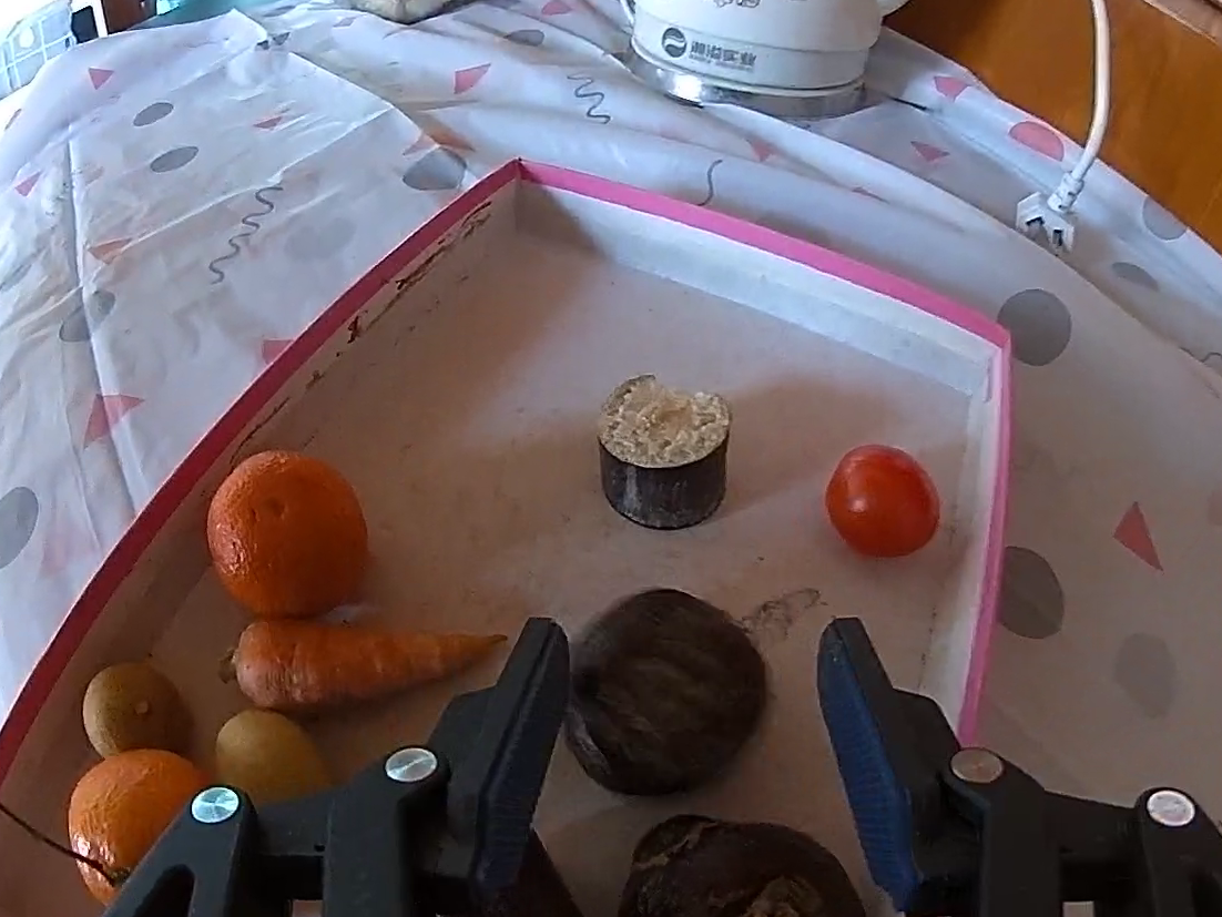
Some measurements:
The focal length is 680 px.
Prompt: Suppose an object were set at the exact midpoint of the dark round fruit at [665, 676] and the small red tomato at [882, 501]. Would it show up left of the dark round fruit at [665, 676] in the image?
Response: No

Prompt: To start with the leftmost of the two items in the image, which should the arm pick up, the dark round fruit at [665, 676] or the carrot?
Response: The carrot

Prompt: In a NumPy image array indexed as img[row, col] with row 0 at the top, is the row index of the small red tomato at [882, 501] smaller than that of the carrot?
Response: Yes

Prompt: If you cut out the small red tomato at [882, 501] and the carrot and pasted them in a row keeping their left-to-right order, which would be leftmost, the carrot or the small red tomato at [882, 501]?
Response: The carrot

